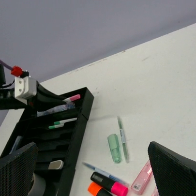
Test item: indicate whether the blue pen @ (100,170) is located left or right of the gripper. To line up with the blue pen @ (100,170), the gripper must shift right.
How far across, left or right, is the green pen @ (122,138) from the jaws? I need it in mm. The side offset from the fingertips to the green pen @ (122,138) works out to 77 mm to the right.
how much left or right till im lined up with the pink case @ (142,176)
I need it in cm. To be in line with the pink case @ (142,176), the fingertips should slide 10.6 cm to the right.
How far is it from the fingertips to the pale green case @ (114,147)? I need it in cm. From the end effector fingertips to the pale green case @ (114,147) it is 35.8 cm.
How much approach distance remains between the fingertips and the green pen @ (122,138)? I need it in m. The fingertips would draw even with the green pen @ (122,138) after a forward move of 0.205 m.
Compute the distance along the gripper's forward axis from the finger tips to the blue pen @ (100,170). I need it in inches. Along the gripper's pointing direction, the blue pen @ (100,170) lies ahead of the fingertips by 5.1 in.
